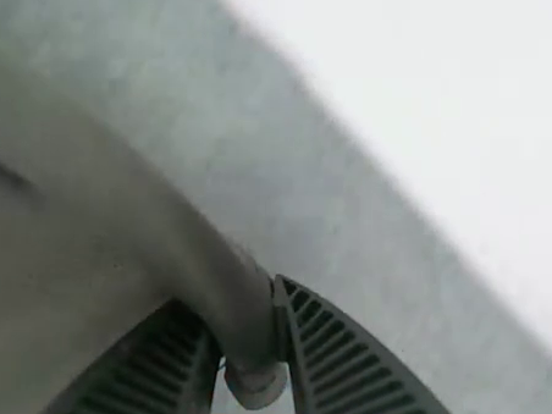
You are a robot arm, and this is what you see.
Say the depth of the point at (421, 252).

16.3 in.

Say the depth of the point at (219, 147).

12.5 in.

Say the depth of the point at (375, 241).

15.2 in.

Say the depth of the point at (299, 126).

14.0 in.

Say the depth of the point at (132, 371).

3.8 in.

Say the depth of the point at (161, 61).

11.9 in.

